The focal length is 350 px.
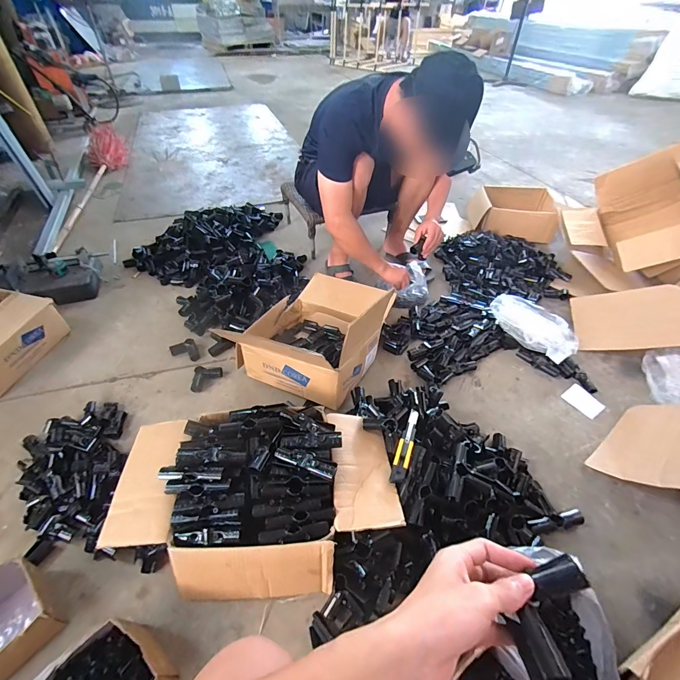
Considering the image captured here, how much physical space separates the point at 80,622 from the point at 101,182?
229.4cm

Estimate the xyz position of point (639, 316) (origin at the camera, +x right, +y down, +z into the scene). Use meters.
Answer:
(1.020, -0.078, 1.249)

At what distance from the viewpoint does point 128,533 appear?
63.8 centimetres

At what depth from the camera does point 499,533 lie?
72.5 cm

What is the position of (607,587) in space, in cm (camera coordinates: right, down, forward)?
(54.1, 50.4, 72.1)

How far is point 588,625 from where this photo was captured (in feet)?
2.12

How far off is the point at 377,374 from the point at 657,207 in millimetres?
1641

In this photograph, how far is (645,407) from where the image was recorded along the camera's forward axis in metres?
1.04

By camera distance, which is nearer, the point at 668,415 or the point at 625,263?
the point at 668,415

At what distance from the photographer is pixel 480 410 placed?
1.05 metres

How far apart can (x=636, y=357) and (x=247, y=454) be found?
49.79 inches

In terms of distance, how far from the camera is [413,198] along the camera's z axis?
1.43 metres

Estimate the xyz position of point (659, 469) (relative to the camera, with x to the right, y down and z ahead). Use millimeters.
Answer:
(738, 303, 837)

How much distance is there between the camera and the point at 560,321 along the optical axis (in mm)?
1186

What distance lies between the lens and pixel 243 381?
106.2 cm

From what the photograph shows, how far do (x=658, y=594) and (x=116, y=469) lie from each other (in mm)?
1218

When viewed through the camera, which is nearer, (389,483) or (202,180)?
(389,483)

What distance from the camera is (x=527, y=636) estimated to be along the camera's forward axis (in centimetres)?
29.2

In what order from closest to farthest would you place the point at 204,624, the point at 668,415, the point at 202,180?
1. the point at 204,624
2. the point at 668,415
3. the point at 202,180

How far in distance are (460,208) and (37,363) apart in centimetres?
224.4

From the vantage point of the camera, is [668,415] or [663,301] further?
[663,301]

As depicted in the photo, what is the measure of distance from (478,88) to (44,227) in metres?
1.92

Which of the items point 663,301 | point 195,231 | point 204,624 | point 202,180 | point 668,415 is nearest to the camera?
point 204,624
